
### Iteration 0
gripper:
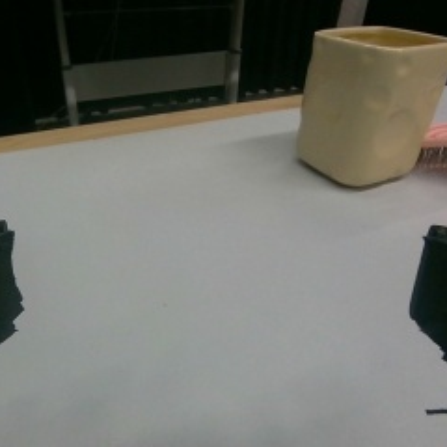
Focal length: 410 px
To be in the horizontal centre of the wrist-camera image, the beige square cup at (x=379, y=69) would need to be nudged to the left.

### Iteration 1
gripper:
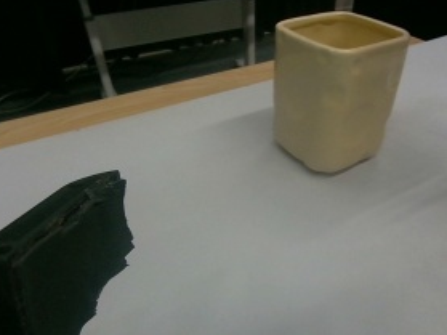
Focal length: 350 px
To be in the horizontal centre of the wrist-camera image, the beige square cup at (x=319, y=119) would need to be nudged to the left.
